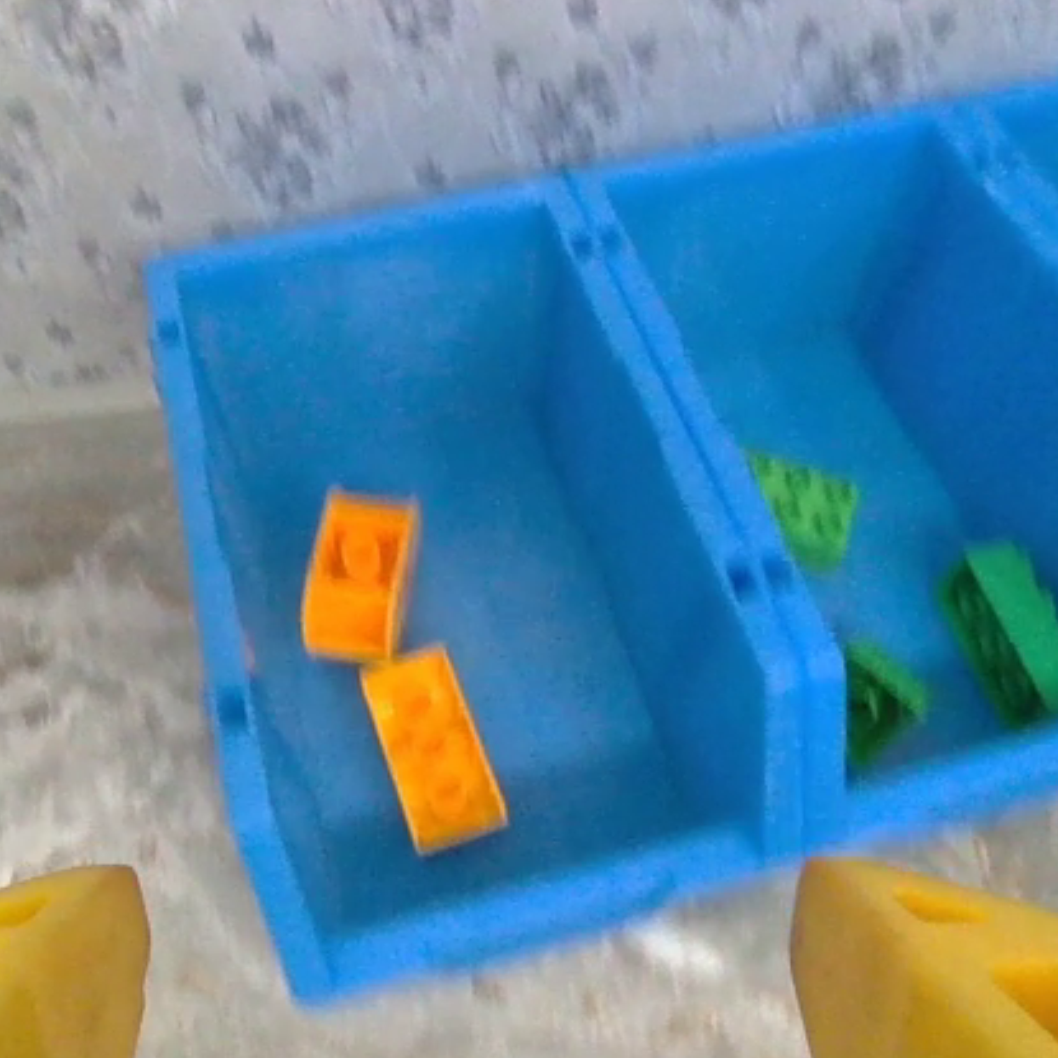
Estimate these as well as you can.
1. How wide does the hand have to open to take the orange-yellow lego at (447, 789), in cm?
Approximately 3.1 centimeters.
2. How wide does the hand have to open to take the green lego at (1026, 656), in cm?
Approximately 3.5 centimeters.
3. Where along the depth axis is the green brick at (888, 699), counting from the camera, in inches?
Approximately 13.7 inches.
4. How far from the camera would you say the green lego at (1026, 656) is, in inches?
Approximately 13.5 inches.
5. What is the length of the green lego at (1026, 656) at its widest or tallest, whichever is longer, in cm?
Approximately 6.3 centimeters.
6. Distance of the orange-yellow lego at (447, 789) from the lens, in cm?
Approximately 33.7 centimeters.
